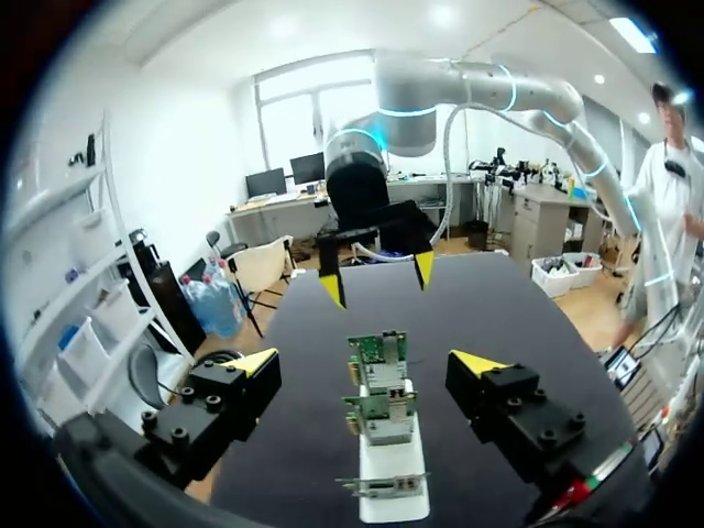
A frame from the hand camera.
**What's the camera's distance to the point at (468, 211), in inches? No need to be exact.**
~105 inches

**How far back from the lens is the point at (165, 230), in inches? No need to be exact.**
~60 inches

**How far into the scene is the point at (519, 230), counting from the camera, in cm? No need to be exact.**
~174 centimetres

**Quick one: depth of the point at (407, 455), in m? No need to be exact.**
~0.22 metres

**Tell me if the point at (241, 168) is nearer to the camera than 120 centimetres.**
no

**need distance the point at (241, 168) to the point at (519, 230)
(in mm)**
~3460 millimetres

